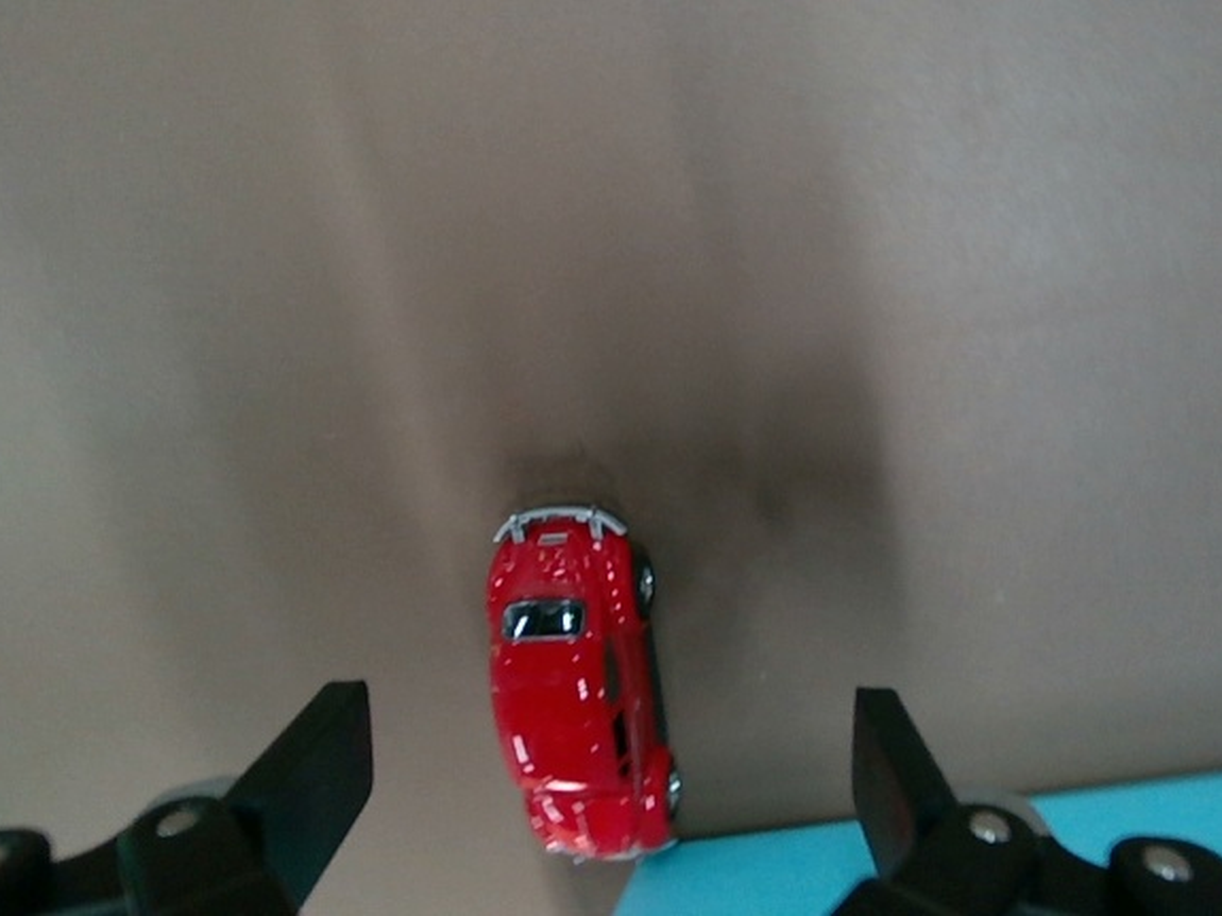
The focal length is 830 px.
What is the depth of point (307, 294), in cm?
24.9
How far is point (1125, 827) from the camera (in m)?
0.216
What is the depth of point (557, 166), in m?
0.226
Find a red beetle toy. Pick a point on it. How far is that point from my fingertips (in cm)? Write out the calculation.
Where the fingertips would meet: at (620, 708), depth ~ 16.4 cm
Red beetle toy: at (579, 702), depth ~ 22.3 cm
Forward = object depth - fingertip depth = 22.3 - 16.4 = 5.9 cm
Right of the fingertips ~ -1.5 cm
Down from the fingertips ~ 2.0 cm
Total distance = sqrt(forward**2 + right**2 + down**2) = sqrt(5.9**2 + (-1.5)**2 + 2.0**2) = 6.4 cm
